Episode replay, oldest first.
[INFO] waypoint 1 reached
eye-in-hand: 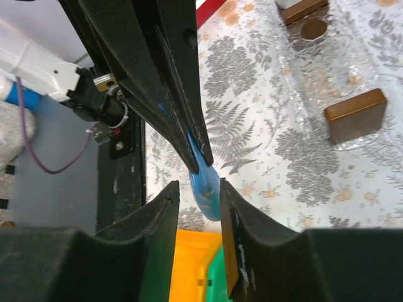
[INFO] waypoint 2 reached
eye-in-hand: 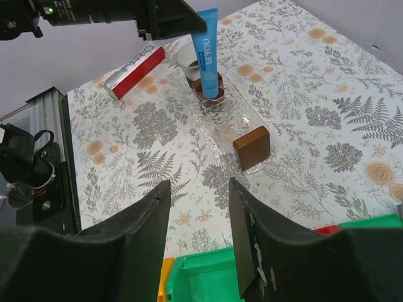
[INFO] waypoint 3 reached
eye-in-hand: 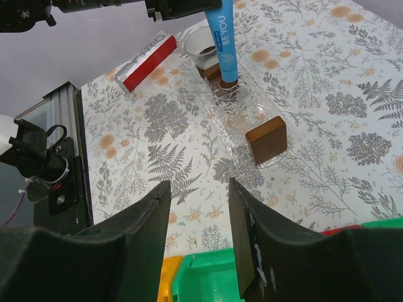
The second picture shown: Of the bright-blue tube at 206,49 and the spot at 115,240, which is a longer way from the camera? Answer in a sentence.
Between the bright-blue tube at 206,49 and the spot at 115,240, the one lying at greater depth is the bright-blue tube at 206,49.
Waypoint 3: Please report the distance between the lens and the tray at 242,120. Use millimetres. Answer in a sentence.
The camera is separated from the tray at 242,120 by 485 mm.
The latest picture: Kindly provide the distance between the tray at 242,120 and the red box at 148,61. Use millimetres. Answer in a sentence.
The real-world distance between the tray at 242,120 and the red box at 148,61 is approximately 312 mm.
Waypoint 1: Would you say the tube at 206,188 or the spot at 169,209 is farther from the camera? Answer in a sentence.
Comparing the tube at 206,188 with the spot at 169,209, the object at greater depth is the tube at 206,188.
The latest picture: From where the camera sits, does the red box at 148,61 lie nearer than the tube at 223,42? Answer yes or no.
No
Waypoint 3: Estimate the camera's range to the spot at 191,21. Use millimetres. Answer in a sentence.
The estimated depth of the spot at 191,21 from the camera is 742 mm.
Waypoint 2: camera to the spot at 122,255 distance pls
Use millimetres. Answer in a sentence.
The spot at 122,255 appears at a camera distance of 61 mm.
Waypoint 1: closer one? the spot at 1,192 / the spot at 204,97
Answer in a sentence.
Of the two, the spot at 1,192 and the spot at 204,97, the one nearest the camera is the spot at 204,97.
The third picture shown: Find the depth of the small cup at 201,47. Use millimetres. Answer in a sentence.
The small cup at 201,47 is at a depth of 509 mm.
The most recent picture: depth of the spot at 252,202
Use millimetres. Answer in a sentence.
Measured from the camera, the spot at 252,202 is 106 mm away.
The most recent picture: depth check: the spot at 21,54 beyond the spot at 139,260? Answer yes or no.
Yes
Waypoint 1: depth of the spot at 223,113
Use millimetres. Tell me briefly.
The camera depth at the spot at 223,113 is 445 mm.
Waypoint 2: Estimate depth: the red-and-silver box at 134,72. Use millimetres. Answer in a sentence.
The photo places the red-and-silver box at 134,72 at a depth of 644 mm.
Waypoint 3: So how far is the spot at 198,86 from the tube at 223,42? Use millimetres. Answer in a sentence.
The spot at 198,86 and the tube at 223,42 sit about 206 mm from each other.
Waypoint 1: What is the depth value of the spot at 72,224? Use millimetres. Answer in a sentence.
The camera is separated from the spot at 72,224 by 550 mm.
